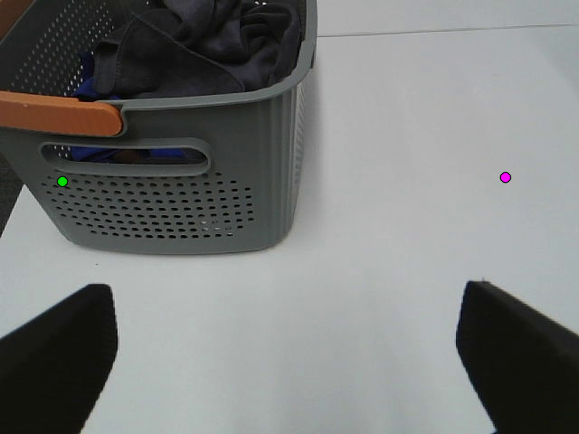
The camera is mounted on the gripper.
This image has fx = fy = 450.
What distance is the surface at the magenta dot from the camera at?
499 millimetres.
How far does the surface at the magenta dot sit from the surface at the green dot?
442 millimetres.
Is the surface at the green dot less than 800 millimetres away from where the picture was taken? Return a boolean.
True
